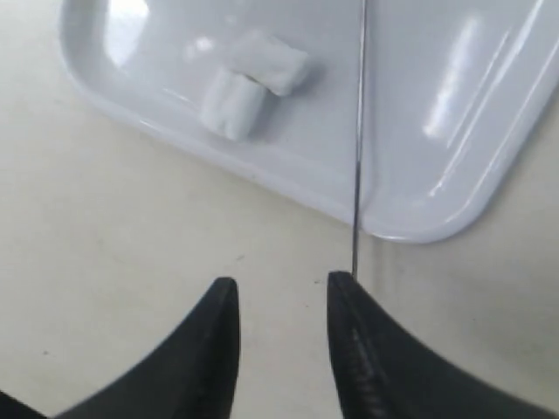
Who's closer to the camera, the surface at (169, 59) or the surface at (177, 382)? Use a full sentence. Looking at the surface at (169, 59) and the surface at (177, 382), what sits nearer the lens is the surface at (177, 382).
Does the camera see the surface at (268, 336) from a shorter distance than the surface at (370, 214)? no
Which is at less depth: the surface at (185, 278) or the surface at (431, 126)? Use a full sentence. Of the surface at (185, 278) and the surface at (431, 126), the camera is closer to the surface at (431, 126).
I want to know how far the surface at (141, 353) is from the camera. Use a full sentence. The depth of the surface at (141, 353) is 249 mm.
